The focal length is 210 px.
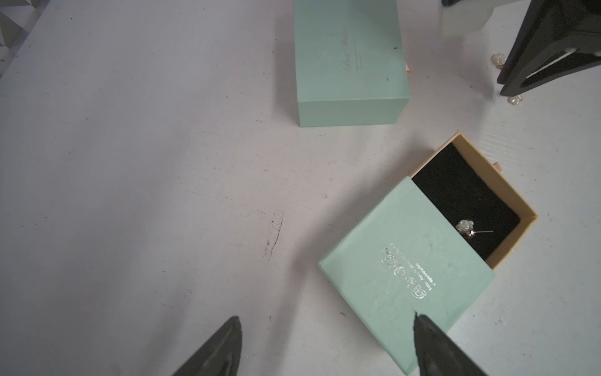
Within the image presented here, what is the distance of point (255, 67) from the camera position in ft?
0.697

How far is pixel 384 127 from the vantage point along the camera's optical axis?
20.1 centimetres

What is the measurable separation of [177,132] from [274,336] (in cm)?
19.0

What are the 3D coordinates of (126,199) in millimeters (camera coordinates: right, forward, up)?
(-162, 186, -5)

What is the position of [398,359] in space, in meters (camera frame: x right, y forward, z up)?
(0.059, 0.138, -0.103)

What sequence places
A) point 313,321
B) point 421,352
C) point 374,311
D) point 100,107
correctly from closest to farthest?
point 421,352
point 374,311
point 313,321
point 100,107

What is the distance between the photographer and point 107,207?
185 millimetres

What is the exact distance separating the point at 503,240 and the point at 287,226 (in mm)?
185

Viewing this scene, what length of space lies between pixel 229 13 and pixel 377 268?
27.5cm

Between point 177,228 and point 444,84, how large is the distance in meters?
0.283

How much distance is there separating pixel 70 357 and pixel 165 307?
0.250 ft

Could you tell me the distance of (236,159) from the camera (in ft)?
0.637

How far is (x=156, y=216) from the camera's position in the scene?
0.184 meters

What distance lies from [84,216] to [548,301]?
0.407m

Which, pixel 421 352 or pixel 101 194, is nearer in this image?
pixel 421 352

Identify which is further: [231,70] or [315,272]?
[231,70]

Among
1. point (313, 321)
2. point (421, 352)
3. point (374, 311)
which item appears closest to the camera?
point (421, 352)

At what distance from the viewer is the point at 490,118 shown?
0.673ft

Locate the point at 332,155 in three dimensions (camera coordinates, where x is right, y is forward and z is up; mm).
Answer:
(23, 197, 33)

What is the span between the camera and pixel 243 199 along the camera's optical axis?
0.188m

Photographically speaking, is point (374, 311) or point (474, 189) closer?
point (374, 311)

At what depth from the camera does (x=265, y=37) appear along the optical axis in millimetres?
219

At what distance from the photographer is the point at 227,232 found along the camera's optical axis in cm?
18.2
